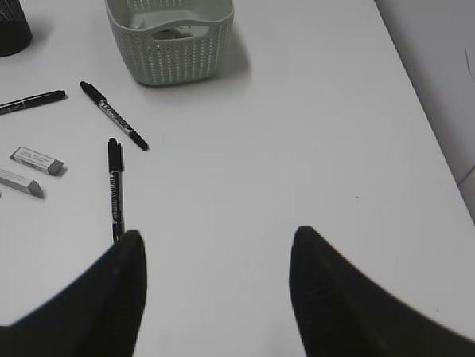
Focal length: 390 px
The in-plane displacement between the gripper axis and the basket at column 172, row 41 amounts to 48 mm to the left and 27 mm up.
From the end effector fingertips to the eraser at column 24, row 155 it is 375 mm.
The forward distance from the fingertips along the gripper's pointing direction to the basket at column 172, row 41 is 377 mm.
